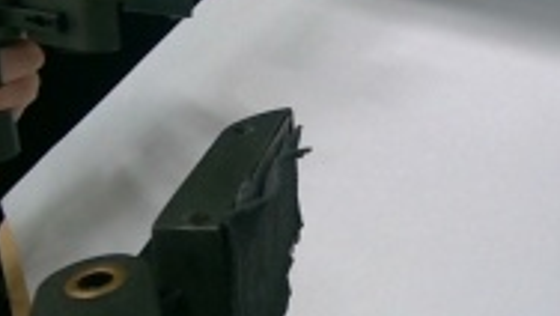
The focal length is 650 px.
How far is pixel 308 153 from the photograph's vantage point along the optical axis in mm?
341

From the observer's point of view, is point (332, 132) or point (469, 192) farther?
point (332, 132)

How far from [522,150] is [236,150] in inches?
7.45

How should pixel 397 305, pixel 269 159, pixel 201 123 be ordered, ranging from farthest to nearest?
pixel 201 123, pixel 397 305, pixel 269 159

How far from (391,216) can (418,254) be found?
0.089 ft

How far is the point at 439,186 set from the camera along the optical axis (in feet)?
0.879

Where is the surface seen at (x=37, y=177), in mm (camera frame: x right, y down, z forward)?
(-184, 14, 553)

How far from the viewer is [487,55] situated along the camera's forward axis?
29.6 centimetres

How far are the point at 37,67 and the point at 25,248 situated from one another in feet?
0.584

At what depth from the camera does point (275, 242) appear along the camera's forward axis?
87mm

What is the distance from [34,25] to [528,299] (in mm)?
224

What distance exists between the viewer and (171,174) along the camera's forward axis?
0.419m

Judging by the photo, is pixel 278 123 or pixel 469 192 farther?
pixel 469 192

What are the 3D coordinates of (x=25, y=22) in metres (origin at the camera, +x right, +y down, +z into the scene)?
(-0.103, -0.057, 0.290)

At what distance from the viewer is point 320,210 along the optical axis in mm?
310

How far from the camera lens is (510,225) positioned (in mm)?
232

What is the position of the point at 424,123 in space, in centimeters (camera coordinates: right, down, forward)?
(6.8, -1.6, 29.7)

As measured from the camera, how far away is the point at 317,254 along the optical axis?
29.3cm

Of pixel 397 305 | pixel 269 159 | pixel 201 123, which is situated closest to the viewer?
pixel 269 159

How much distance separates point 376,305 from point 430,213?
0.043 meters

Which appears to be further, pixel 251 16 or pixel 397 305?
pixel 251 16

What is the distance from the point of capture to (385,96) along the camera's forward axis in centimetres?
32.8
